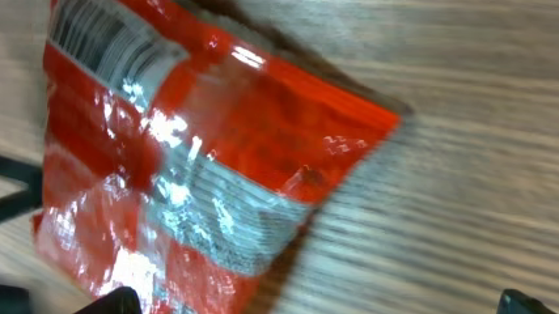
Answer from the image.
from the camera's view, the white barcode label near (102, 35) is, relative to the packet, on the left.
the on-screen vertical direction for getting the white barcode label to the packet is down
